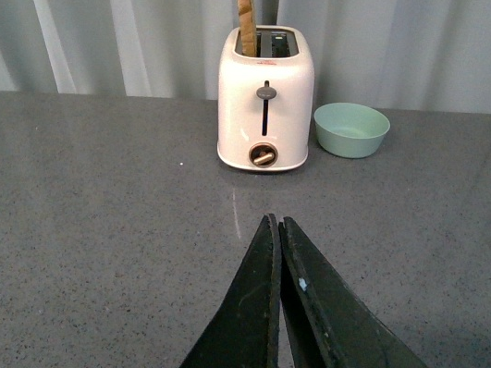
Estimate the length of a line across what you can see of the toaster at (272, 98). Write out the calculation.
True size ≈ 12.3 cm
Endpoints: (218, 98), (311, 99)
Size in pixels = √((311 - 218)² + (99 - 98)²) = 93 px
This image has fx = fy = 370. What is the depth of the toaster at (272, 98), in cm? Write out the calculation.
Depth = focal length × true size / size in pixels = 370 × 12.3 / 93 = 48.9 cm
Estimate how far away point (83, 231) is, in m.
0.44
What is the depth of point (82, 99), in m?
0.77
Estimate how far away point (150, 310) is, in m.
0.35
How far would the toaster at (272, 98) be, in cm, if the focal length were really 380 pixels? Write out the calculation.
Depth = focal length × true size / size in pixels = 380 × 12.3 / 93 = 50.3 cm
